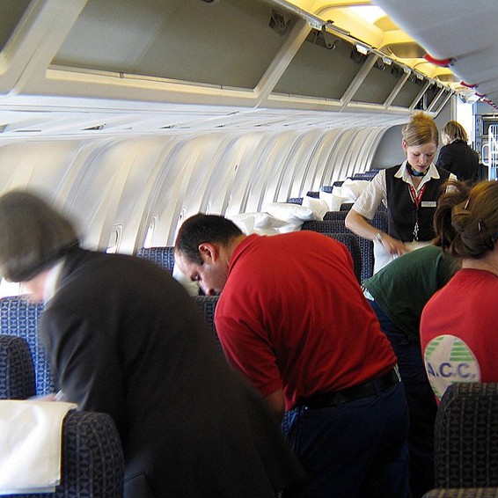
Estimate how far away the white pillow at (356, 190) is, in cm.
976.6
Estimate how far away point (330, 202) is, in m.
8.578
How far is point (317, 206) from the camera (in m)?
7.141
